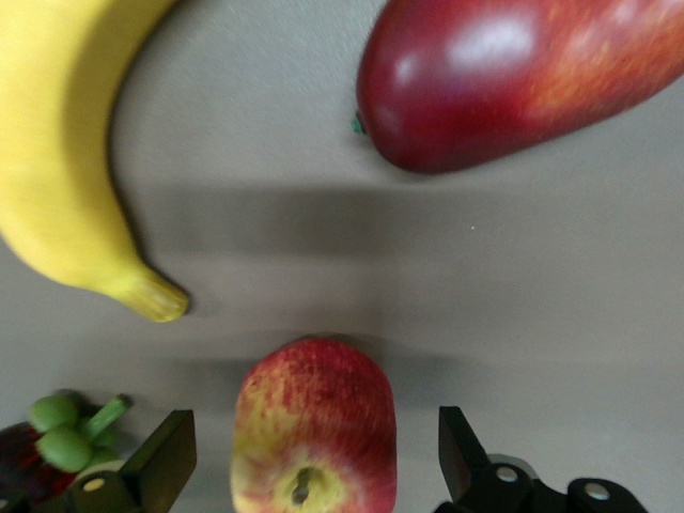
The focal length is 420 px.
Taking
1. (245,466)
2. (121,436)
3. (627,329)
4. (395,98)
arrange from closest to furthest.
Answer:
(395,98)
(245,466)
(627,329)
(121,436)

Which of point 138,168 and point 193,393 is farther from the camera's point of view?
point 193,393

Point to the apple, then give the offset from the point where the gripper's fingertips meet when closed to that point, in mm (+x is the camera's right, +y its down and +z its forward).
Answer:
(313, 438), offset (0, -2, -23)

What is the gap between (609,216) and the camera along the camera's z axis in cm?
17.2

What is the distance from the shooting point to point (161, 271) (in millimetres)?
185

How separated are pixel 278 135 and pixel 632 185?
146 millimetres

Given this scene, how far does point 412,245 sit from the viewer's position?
0.18 metres

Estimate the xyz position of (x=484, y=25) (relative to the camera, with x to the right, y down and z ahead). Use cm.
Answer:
(3.5, -5.9, 10.3)

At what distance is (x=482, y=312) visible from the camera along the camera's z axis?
0.19m

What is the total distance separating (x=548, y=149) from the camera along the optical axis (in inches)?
6.46

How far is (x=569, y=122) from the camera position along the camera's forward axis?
0.377 feet

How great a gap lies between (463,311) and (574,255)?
0.05 m

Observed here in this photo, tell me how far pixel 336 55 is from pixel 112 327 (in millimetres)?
158

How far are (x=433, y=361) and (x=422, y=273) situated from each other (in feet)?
0.15

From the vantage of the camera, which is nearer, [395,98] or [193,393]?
[395,98]

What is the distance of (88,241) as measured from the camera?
0.15m

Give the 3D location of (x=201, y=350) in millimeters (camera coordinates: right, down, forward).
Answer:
(-69, 43, 198)

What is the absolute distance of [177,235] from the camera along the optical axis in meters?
0.18
